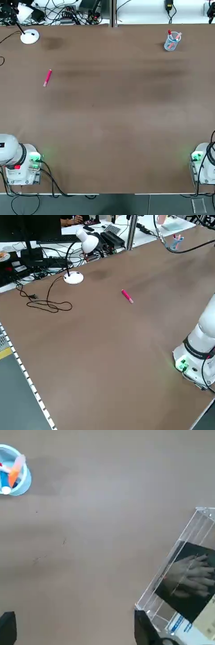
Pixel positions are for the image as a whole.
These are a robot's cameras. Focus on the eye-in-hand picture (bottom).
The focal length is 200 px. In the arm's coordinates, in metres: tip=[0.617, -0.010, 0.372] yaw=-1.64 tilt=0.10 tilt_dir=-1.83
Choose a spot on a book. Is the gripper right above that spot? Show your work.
Book: pixel (190, 574)
Spot straight below the gripper: (70, 544)
Error right in the image ≈ 0.280 m
Error up in the image ≈ -0.069 m
Image right, in the arm's axes = (cos(yaw), sin(yaw)) = (cos(-1.64), sin(-1.64)) = (-0.069, -0.998)
Image up, in the arm's axes = (-sin(yaw), cos(yaw)) = (0.998, -0.069)
Move = error right × image right + error up × image up = 0.280 × (-0.069, -0.998) + (-0.069) × (0.998, -0.069) = (-0.088, -0.275) m
Goal = tip + move = (0.617, -0.010) + (-0.088, -0.275) = (0.529, -0.285) m
Distance to move = √((-0.088)² + (-0.275)²) = 0.289 m
Lined up (within 0.02 m)? 0.289 ≥ 0.02, so no
